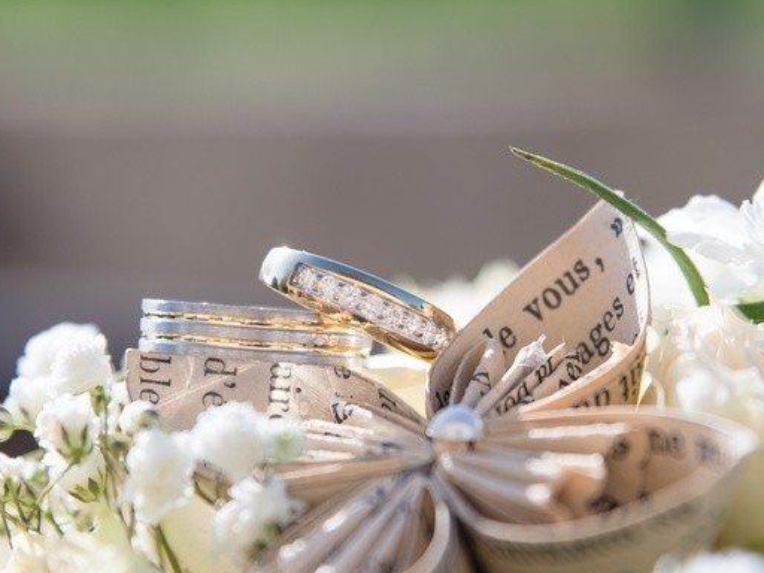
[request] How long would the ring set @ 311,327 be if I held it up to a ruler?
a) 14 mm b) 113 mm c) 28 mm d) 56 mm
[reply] c) 28 mm
